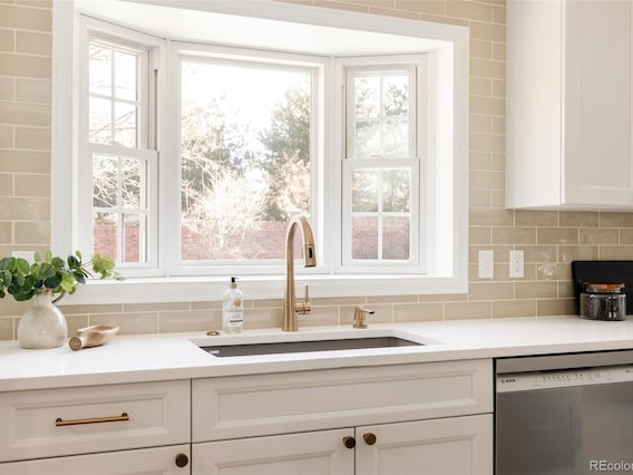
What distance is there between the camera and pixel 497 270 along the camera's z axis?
2.77 m

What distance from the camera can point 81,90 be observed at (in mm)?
2329

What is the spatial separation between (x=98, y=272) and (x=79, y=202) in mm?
423

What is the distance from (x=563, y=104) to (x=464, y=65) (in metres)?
0.46

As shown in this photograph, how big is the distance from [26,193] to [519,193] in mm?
1914

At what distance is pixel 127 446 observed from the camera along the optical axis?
1.64 m

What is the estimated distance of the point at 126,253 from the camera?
249 cm

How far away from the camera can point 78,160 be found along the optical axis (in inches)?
91.5

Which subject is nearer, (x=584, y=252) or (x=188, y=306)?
(x=188, y=306)

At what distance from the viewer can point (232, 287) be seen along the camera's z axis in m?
2.28

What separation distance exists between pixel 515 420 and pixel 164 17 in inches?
73.5

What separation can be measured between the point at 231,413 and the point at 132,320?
2.25ft

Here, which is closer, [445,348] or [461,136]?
[445,348]

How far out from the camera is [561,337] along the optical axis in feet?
7.37

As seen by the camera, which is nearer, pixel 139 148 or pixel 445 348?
pixel 445 348

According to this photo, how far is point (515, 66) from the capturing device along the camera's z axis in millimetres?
2736

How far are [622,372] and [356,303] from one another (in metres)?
0.98

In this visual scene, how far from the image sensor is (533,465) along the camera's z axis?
6.74 ft

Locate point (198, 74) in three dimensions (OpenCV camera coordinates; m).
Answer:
(-0.50, -0.69, 2.68)

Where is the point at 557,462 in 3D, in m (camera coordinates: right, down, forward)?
(0.78, 0.73, 2.08)

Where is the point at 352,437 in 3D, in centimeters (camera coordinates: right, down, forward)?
(10, 58, 184)
